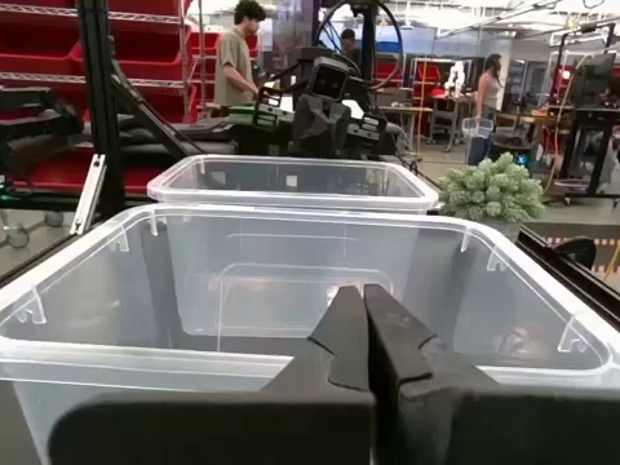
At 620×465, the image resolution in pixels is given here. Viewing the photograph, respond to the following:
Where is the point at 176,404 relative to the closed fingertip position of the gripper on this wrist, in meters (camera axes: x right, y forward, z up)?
(-0.022, -0.074, 0.005)

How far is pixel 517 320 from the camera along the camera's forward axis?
9.20 inches

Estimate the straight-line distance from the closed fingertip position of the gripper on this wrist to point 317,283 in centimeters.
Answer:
20.9

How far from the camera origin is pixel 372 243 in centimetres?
30.9

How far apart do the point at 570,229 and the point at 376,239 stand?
398.1 cm

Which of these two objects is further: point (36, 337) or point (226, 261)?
point (226, 261)

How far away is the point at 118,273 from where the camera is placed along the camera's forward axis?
0.853 feet

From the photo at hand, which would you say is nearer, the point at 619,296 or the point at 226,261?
the point at 226,261

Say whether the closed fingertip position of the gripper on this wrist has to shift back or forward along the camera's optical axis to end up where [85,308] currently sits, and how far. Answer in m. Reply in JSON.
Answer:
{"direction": "forward", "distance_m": 0.116}

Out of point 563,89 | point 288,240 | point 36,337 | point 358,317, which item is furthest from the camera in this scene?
point 563,89

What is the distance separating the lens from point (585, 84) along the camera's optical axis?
14.118ft

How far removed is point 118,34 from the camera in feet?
8.701

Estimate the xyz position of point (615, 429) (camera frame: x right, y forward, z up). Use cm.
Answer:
(2.5, 3.4, -1.6)

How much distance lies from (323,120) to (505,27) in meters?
5.449

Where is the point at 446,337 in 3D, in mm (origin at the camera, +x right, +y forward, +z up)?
(103, 316, -80)

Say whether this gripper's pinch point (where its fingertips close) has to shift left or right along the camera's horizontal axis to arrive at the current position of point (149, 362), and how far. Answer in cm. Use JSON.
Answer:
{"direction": "left", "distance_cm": 6.9}

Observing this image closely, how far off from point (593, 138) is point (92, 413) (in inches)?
220.80

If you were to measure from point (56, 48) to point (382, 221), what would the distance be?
3.051 meters

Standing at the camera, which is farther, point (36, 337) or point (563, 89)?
point (563, 89)

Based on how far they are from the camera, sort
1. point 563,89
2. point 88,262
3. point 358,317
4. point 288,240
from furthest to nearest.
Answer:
point 563,89 → point 288,240 → point 88,262 → point 358,317

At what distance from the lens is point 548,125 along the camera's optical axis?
4.656 m

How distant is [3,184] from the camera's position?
0.814 metres

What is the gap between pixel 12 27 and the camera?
2.572 meters

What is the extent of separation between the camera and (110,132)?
72.6 cm

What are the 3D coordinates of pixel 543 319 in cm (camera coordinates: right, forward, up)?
(11.8, 21.1, -4.4)

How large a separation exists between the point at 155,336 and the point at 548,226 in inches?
156.93

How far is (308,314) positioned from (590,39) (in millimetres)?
5880
